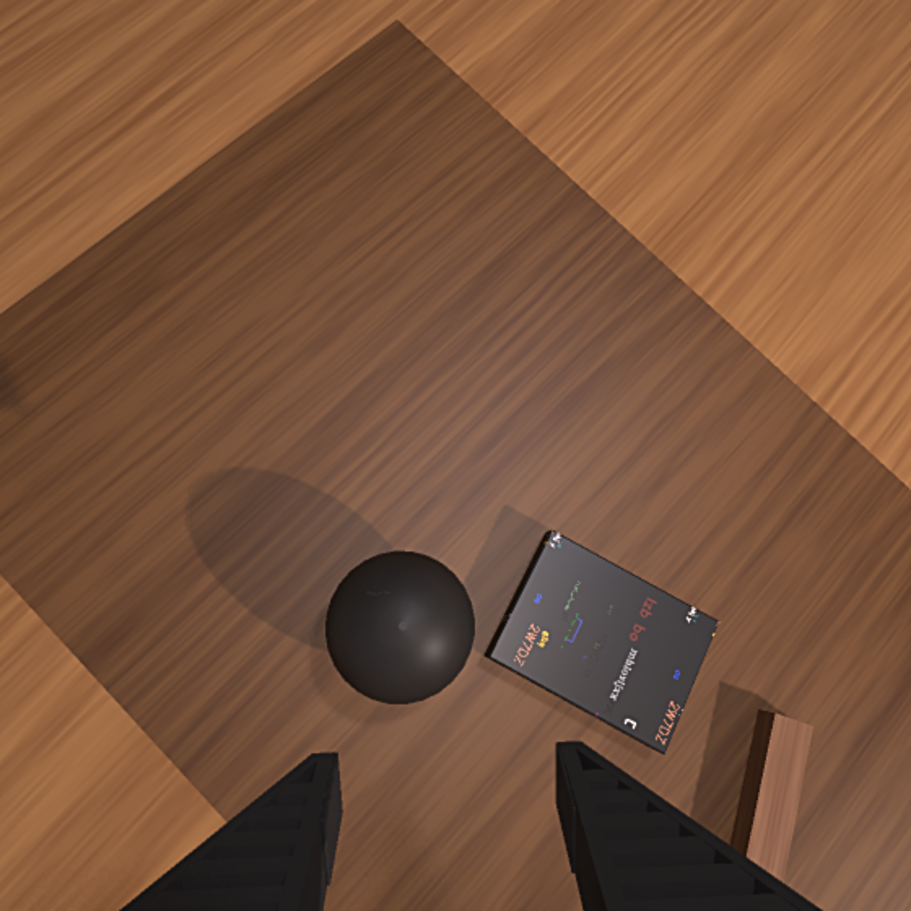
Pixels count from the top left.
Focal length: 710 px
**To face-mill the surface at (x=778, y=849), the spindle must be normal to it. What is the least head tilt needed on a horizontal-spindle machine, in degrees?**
90

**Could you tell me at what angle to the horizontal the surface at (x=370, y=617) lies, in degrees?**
25

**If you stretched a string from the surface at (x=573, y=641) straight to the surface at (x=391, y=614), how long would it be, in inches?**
3.3

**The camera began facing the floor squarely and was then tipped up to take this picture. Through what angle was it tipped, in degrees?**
15

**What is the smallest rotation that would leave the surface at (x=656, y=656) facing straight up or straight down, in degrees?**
0

